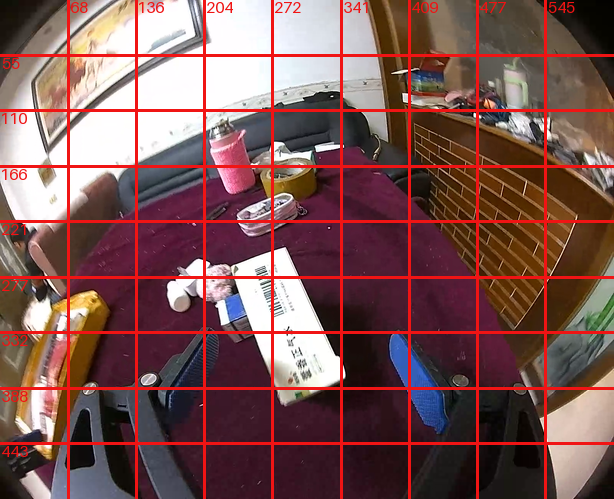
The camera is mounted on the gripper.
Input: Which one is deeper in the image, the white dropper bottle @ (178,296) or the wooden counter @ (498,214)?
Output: the wooden counter
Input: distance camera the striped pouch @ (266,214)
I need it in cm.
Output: 36.1 cm
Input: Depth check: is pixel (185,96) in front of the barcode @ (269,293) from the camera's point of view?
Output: no
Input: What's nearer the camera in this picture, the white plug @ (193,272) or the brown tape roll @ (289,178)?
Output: the white plug
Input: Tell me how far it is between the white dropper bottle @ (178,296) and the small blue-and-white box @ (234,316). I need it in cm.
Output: 11.3 cm
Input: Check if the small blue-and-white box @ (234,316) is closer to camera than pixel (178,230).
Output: yes
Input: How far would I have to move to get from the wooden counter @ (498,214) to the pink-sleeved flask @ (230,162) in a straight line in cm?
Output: 84.7 cm
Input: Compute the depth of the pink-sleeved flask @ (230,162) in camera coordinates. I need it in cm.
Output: 47.4 cm
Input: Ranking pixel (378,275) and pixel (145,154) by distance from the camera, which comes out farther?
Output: pixel (145,154)
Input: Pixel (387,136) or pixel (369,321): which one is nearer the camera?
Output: pixel (369,321)
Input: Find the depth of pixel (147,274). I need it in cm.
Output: 37.1 cm
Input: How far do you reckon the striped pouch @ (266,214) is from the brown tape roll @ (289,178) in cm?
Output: 10.2 cm
